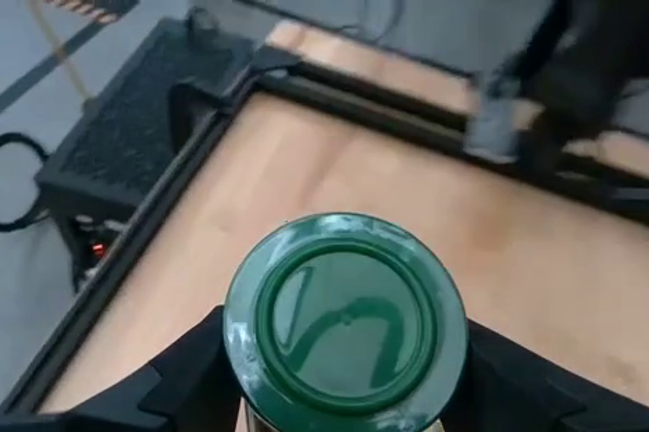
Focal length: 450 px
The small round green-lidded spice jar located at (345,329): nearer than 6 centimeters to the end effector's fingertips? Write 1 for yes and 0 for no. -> 1
